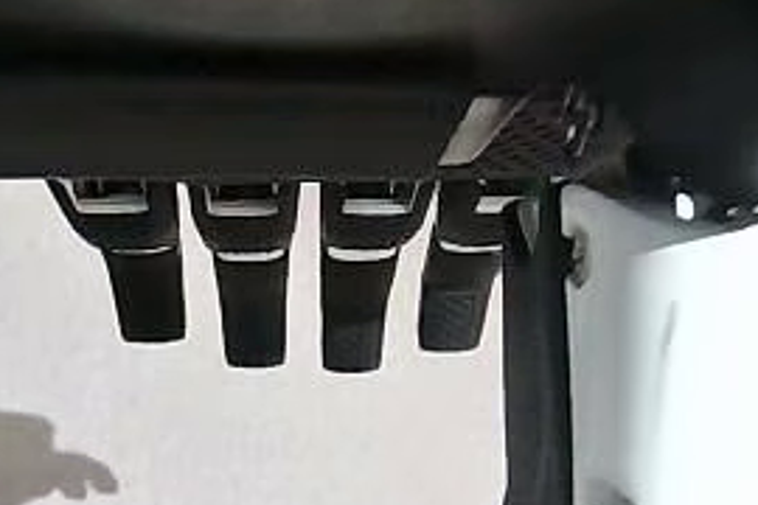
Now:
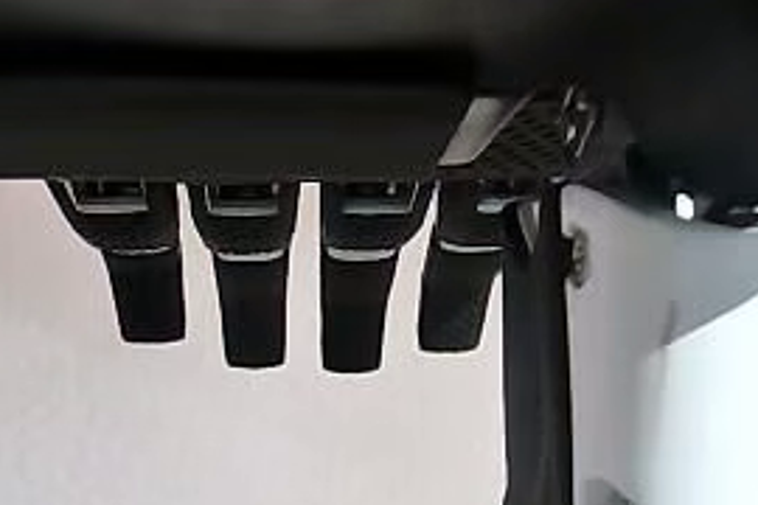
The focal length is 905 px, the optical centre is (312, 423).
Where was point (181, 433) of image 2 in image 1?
[369, 382]
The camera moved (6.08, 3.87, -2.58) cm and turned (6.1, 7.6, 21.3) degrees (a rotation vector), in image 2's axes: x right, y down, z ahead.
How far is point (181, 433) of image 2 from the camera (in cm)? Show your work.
In image 1: (369, 382)
Lens distortion: small
Corrected for the turn = (369, 382) rotated by (-6.1, -7.6, -21.3) degrees = (250, 481)
Parallax in x = 250 - 181 = 69 px
Pixels from centre = 250 - 312 = -62 px
Depth = (focal length · move right - pixels from centre · move ahead) / parallax = (905 · 6.08 - (-62) · (-2.58)) / 69 = (5502.4 - 159.96) / 69 = 5342.44 / 69 = 77.4 cm
